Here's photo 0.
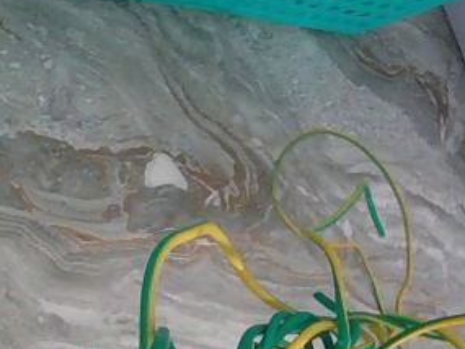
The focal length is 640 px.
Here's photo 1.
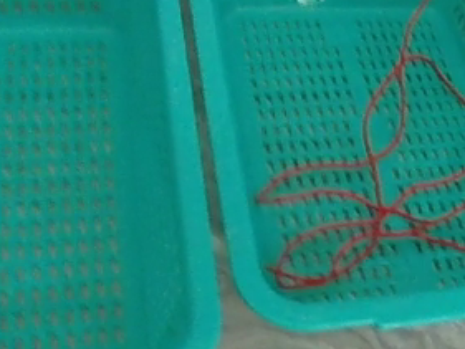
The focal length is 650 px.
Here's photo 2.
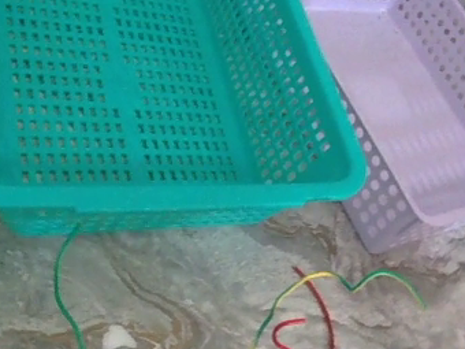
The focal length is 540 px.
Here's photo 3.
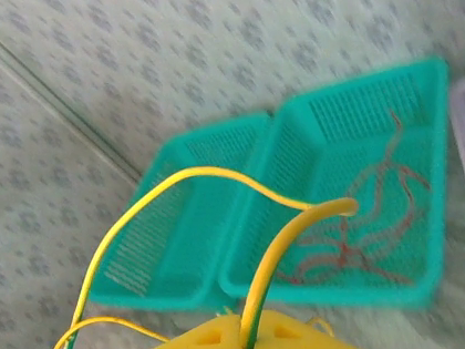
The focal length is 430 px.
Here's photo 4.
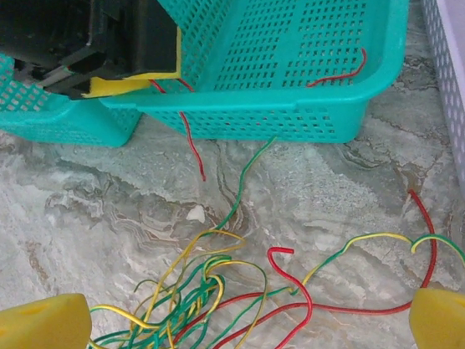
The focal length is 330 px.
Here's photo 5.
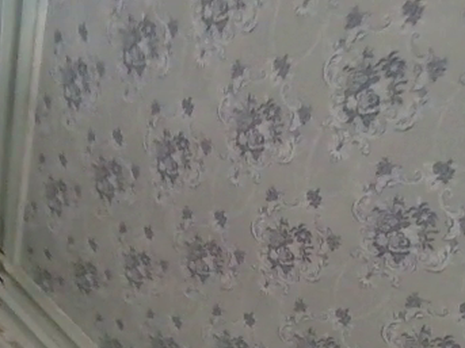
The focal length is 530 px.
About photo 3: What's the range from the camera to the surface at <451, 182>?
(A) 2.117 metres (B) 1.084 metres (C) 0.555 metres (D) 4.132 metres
C
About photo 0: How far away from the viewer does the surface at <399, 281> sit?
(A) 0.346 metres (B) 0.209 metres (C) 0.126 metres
A
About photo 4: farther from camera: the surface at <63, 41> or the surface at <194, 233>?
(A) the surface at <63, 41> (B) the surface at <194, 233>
B
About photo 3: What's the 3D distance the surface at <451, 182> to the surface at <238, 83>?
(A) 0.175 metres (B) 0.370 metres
B
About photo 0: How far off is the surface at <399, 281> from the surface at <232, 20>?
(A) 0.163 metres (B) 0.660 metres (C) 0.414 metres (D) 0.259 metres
A
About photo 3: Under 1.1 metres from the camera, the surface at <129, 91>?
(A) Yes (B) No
A
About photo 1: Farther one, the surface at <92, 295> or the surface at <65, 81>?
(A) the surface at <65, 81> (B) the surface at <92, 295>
A
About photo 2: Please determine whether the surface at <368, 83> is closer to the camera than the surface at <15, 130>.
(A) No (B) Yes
A
